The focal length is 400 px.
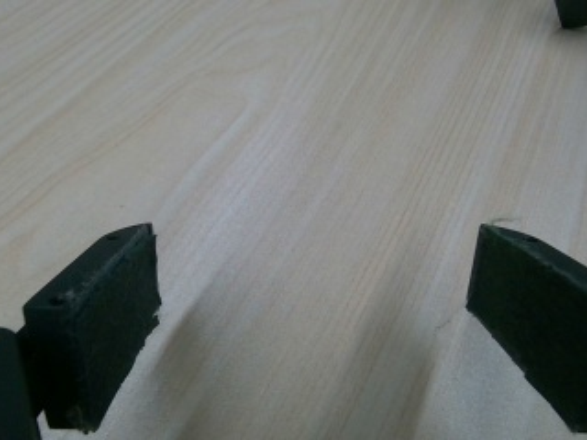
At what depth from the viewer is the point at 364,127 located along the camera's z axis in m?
0.154

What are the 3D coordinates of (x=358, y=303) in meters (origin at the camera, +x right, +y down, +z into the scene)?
(0.019, 0.025, 0.120)

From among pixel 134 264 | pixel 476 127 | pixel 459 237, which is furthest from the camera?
pixel 476 127

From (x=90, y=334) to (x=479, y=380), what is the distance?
100mm

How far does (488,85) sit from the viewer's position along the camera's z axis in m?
0.170

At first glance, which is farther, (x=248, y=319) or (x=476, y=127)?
(x=476, y=127)

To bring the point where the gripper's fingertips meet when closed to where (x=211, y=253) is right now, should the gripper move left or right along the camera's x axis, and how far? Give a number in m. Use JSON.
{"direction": "left", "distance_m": 0.031}

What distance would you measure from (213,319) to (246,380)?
0.019 metres

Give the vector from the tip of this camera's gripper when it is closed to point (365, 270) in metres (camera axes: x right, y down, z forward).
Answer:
(0.017, 0.008, 0.011)

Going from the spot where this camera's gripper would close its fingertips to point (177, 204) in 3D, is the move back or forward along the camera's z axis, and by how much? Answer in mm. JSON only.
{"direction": "forward", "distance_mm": 18}

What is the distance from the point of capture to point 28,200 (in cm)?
12.9

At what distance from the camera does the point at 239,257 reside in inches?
4.89

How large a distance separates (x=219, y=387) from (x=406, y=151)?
0.103 m

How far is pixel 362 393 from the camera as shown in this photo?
10.8 centimetres

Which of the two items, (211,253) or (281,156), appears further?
(281,156)

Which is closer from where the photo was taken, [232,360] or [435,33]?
[232,360]

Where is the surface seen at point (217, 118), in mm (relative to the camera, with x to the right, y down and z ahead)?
(-29, -39, 152)

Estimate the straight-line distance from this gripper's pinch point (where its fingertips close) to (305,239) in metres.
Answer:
0.015

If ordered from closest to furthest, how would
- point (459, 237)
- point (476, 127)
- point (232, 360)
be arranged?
point (232, 360) → point (459, 237) → point (476, 127)

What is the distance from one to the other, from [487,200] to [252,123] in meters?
0.089

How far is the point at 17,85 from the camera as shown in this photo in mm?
154

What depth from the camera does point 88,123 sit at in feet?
0.482

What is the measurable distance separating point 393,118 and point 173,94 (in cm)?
8.8

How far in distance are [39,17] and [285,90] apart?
120 mm

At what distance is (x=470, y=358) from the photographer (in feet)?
0.374

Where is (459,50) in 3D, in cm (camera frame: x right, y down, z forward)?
(7.4, -7.6, 18.1)

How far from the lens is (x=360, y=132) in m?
0.152
